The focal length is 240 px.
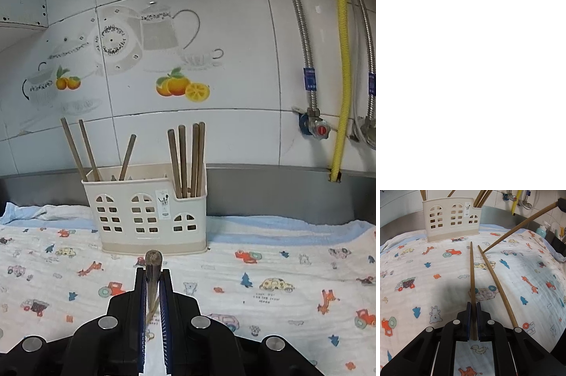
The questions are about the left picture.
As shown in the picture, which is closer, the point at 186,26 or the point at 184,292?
the point at 184,292

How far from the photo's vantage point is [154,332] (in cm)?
26.1

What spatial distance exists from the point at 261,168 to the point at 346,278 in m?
0.255

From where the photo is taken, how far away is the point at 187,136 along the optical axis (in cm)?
47.1

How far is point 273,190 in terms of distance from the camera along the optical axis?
1.526 ft

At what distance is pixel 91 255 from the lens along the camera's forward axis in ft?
1.338

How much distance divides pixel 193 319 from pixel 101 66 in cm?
49.2

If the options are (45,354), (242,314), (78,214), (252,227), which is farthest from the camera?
(78,214)

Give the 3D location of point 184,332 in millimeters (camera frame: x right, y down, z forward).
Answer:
(0, 51, 75)

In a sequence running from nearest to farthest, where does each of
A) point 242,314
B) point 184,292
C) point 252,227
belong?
point 242,314 → point 184,292 → point 252,227

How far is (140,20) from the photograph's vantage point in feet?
1.251

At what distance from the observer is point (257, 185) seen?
1.530ft

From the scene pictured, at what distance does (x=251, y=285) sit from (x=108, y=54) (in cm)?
48.7

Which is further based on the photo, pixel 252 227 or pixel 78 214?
pixel 78 214

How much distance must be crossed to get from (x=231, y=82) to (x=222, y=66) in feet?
0.107

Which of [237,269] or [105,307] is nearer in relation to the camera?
[105,307]

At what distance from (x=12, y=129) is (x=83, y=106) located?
0.244 meters

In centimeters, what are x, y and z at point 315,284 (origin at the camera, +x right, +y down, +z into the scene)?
(20.3, 13.8, 31.6)

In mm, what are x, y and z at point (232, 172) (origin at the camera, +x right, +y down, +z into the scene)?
(86, -32, 465)

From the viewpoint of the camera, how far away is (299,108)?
41.2 centimetres

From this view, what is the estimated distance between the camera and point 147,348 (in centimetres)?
24.0

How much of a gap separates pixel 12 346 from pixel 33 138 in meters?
0.484

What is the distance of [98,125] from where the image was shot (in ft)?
1.589
